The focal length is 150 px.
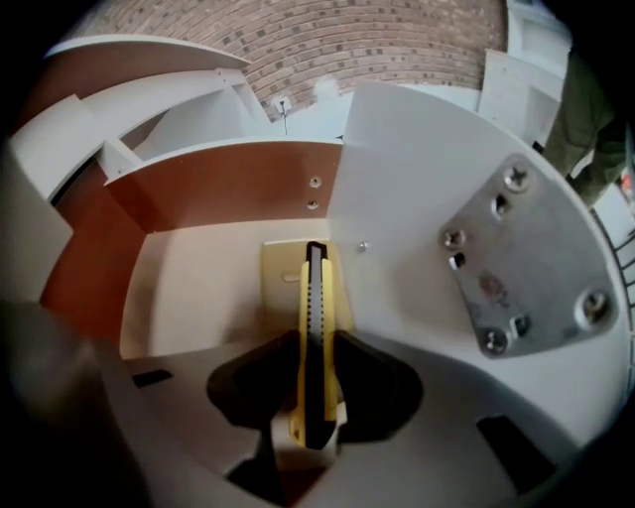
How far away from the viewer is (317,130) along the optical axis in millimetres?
893

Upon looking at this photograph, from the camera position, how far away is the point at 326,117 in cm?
82.7

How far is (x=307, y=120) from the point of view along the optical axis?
2.708ft

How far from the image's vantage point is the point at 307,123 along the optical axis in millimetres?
843

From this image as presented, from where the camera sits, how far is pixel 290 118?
797 millimetres

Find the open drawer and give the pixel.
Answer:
[229,190]

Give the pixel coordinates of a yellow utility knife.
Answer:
(315,299)

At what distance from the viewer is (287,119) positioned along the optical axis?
2.617 feet

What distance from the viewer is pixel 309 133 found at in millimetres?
896
